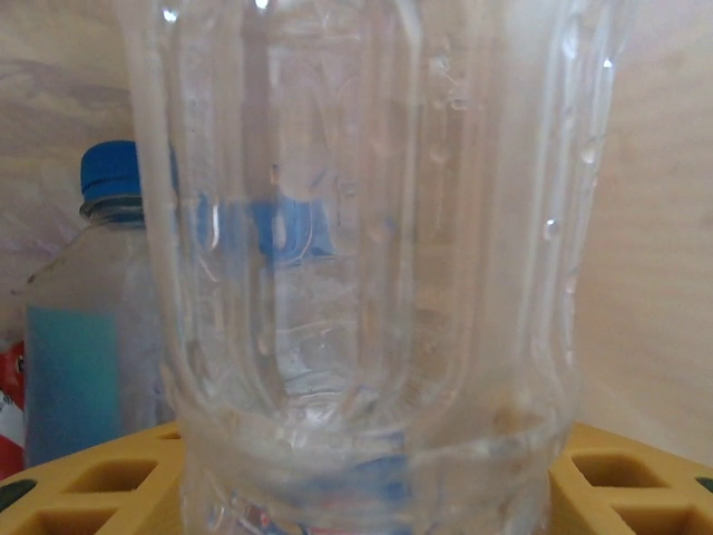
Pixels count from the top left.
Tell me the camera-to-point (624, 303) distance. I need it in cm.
About 29.4 cm
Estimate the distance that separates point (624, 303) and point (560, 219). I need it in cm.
About 7.6 cm
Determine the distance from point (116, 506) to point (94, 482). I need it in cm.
About 1.6 cm
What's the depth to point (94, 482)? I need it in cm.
About 7.0 cm
